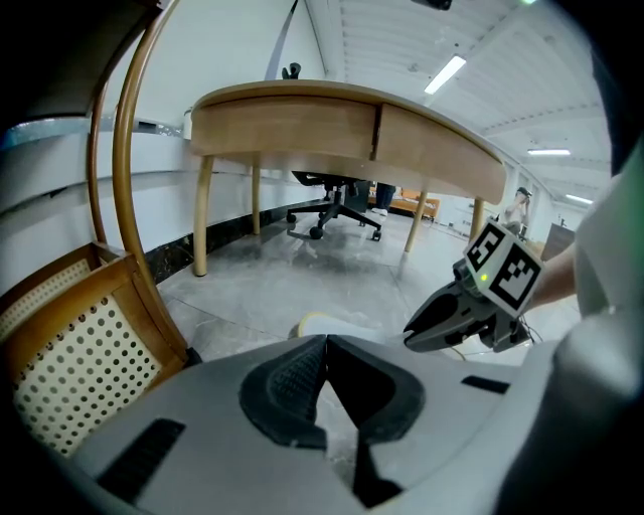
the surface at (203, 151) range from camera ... 250 millimeters.
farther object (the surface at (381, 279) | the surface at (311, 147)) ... The surface at (381, 279).
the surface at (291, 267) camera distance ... 506 millimeters.
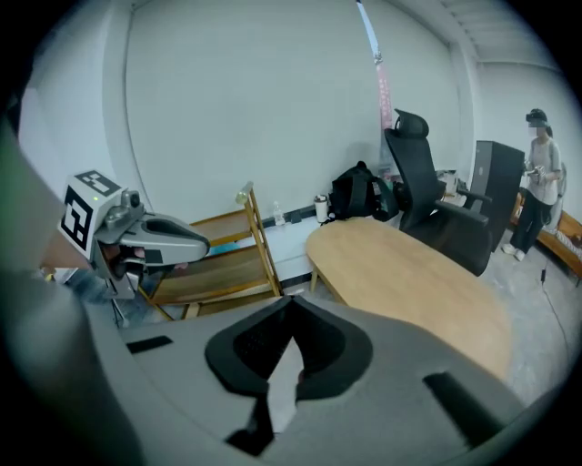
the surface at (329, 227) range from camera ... 819 millimeters.
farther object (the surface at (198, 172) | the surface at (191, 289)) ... The surface at (198, 172).
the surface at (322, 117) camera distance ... 730 millimeters.
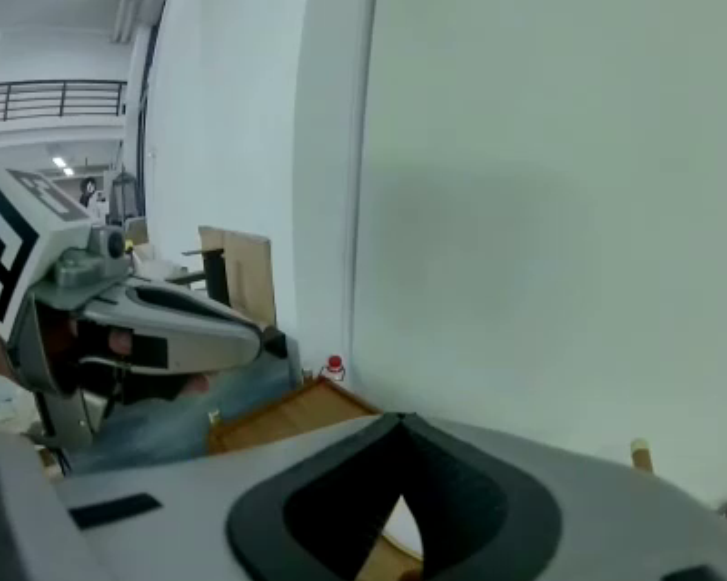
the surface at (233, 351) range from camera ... 160 millimeters.
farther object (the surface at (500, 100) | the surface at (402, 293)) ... The surface at (402, 293).
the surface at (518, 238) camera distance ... 455 millimeters.
